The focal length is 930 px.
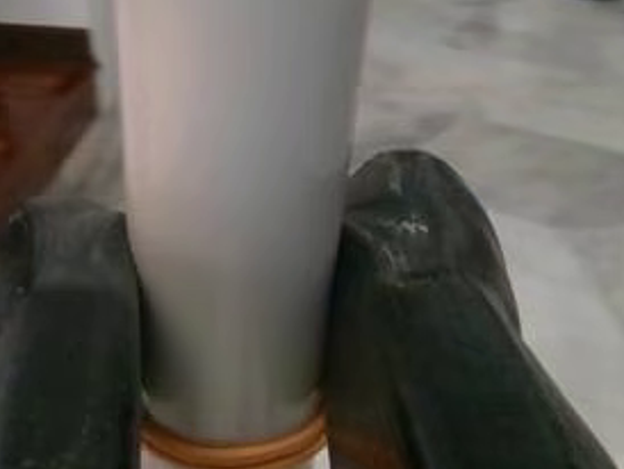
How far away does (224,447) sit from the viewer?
91 mm

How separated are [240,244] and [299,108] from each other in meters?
0.01

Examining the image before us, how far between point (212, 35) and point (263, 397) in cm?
3.7

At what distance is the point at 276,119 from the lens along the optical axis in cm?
7.7

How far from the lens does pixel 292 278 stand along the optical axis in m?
0.09

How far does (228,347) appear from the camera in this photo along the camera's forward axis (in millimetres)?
84

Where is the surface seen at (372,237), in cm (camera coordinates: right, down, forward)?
(0.6, 0.0, 9.2)

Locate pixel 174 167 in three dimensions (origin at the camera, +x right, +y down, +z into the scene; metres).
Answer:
(-0.012, -0.006, 0.077)

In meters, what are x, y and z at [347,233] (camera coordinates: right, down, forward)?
(0.003, 0.000, 0.094)

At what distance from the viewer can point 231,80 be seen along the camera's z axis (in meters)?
0.07

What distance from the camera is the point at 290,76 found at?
0.07 metres

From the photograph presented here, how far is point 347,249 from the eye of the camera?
9.3 cm

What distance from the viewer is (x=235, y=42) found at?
70mm

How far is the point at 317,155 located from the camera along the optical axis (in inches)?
3.22
